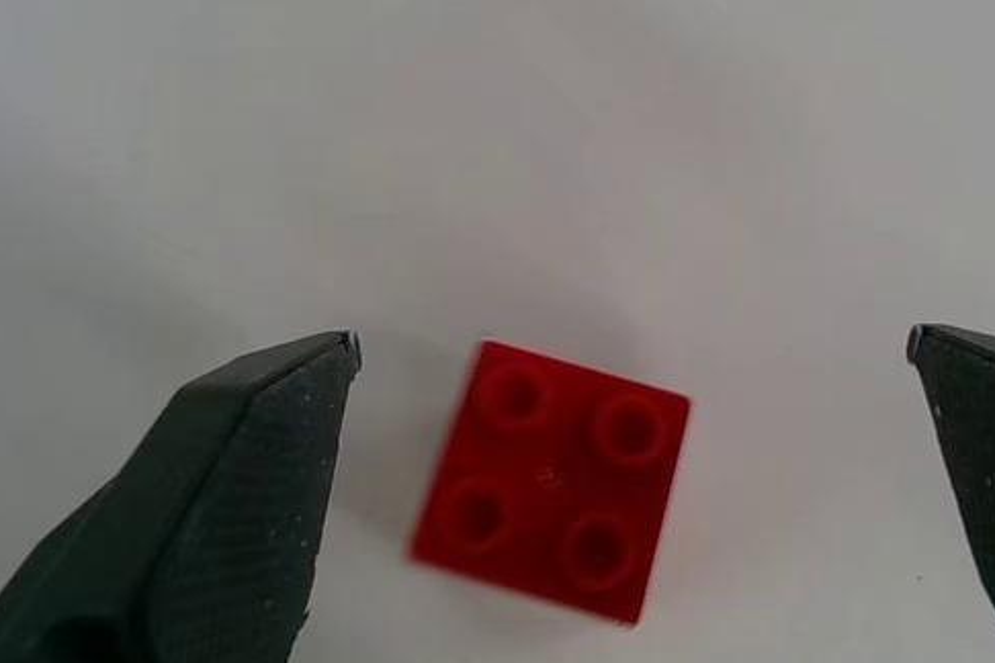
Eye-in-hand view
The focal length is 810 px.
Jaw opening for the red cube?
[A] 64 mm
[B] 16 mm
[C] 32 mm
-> [C] 32 mm
